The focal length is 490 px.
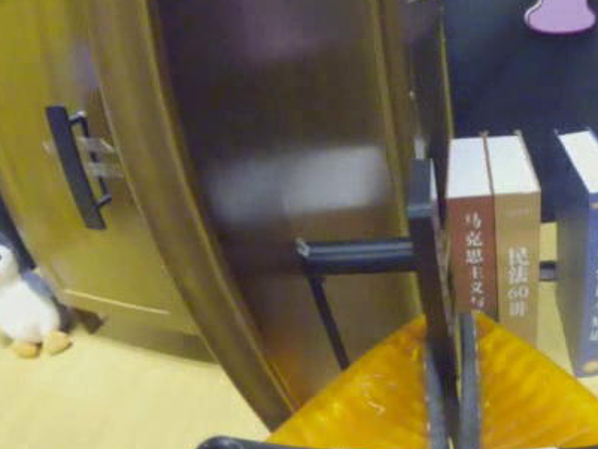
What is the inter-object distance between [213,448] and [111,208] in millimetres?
469

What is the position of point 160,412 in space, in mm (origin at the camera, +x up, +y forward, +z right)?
(-289, 585, -205)

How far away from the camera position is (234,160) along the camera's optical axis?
0.375 feet

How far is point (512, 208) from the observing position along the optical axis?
375 millimetres

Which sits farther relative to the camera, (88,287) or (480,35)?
(480,35)

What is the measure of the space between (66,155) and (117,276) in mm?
205

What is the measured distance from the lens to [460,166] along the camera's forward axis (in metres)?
0.444

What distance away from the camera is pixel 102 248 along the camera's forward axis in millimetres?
559

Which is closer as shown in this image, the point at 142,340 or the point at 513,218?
the point at 513,218

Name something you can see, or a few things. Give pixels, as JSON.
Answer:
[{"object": "light wood floor", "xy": [88, 421]}, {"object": "penguin plush", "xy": [6, 287]}]

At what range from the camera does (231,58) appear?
0.112m

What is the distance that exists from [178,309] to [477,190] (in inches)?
15.66

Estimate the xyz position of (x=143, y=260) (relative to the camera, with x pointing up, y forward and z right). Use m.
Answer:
(-0.053, 0.544, -0.185)

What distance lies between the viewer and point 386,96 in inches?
12.71

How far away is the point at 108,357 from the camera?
70.2 cm

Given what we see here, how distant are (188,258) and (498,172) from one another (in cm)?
37.9

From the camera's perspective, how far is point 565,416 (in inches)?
3.17
